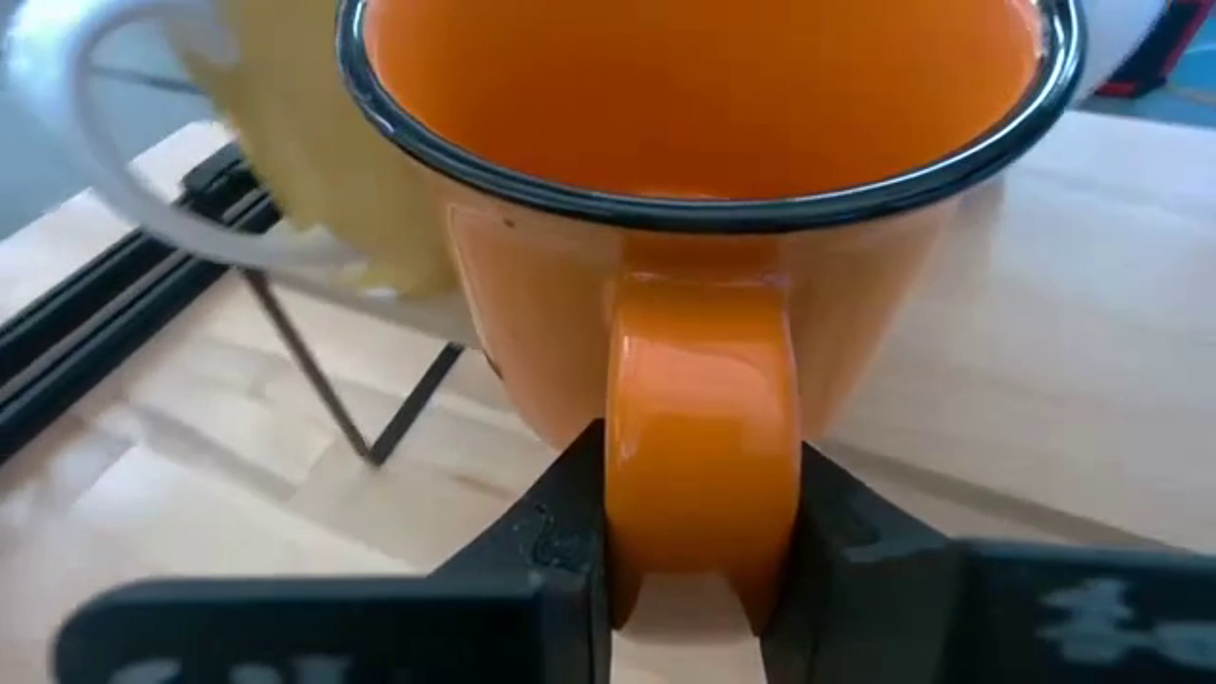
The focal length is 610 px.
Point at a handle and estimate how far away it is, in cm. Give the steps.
Position in the image: (703, 388)
Edges: (699, 573), (709, 240)
Apparent span = √((709 - 699)² + (573 - 240)²) = 333 px
Physical span ≈ 3.9 cm
Depth = focal length × physical span / apparent span = 610 × 3.9 / 333 = 7.1 cm
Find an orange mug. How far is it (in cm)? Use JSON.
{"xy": [698, 158], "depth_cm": 15.9}
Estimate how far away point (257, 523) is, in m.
0.305
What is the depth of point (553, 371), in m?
0.106
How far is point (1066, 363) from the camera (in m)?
0.341
